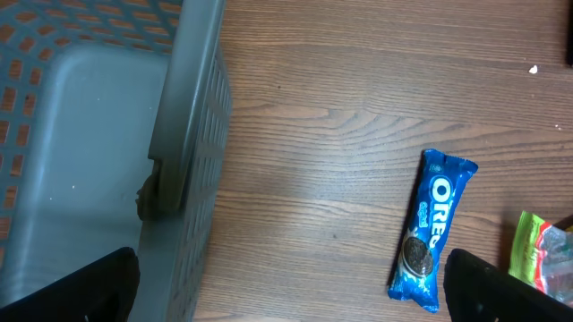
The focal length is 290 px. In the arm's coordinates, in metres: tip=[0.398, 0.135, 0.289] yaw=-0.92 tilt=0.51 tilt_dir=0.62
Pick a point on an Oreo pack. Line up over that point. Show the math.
Oreo pack: pixel (448, 170)
Spot straight below the gripper: (282, 198)
Offset right in the picture ≈ 0.208 m
Offset up in the picture ≈ 0.039 m
Picture right, in the arm's axes = (cos(yaw), sin(yaw)) = (cos(-0.92), sin(-0.92)) = (0.606, -0.796)
Picture up, in the arm's axes = (-sin(yaw), cos(yaw)) = (0.796, 0.606)
Move = offset right * picture right + offset up * picture up = 0.208 * (0.606, -0.796) + 0.039 * (0.796, 0.606) = (0.157, -0.142) m
New position = tip + move = (0.398, 0.135) + (0.157, -0.142) = (0.555, -0.007) m
Length of the move = sqrt(0.157^2 + (-0.142)^2) = 0.212 m
Lined up before moving (within 0.02 m)? 0.212 >= 0.02, so no
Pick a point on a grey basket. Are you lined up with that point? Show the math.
Grey basket: pixel (114, 85)
Spot straight below the gripper: (282, 198)
Offset right in the picture ≈ -0.225 m
Offset up in the picture ≈ 0.147 m
Picture right, in the arm's axes = (cos(yaw), sin(yaw)) = (cos(-0.92), sin(-0.92)) = (0.606, -0.796)
Picture up, in the arm's axes = (-sin(yaw), cos(yaw)) = (0.796, 0.606)
Move = offset right * picture right + offset up * picture up = -0.225 * (0.606, -0.796) + 0.147 * (0.796, 0.606) = (-0.019, 0.268) m
New position = tip + move = (0.398, 0.135) + (-0.019, 0.268) = (0.379, 0.403) m
Length of the move = sqrt((-0.019)^2 + 0.268^2) = 0.269 m
Lined up (within 0.02 m)? 0.269 >= 0.02, so no
